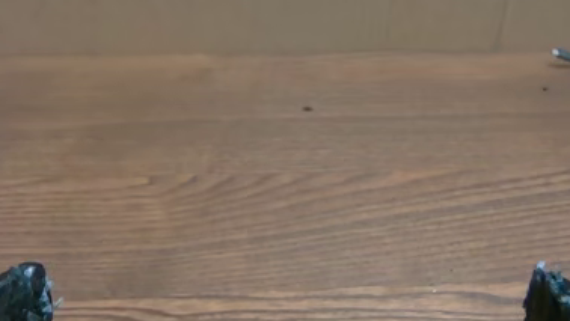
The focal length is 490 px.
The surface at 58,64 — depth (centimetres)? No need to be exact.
From where the picture was taken, the surface at 58,64 is about 58 centimetres away.
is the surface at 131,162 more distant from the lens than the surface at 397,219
Yes.
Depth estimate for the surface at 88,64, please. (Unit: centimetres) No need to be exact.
The camera is separated from the surface at 88,64 by 58 centimetres.
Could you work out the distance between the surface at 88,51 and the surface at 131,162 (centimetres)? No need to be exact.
Straight-line distance, the surface at 88,51 to the surface at 131,162: 26 centimetres.
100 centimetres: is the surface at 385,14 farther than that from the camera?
No.
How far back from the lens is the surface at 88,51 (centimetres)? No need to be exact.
The camera sees the surface at 88,51 at a depth of 60 centimetres.
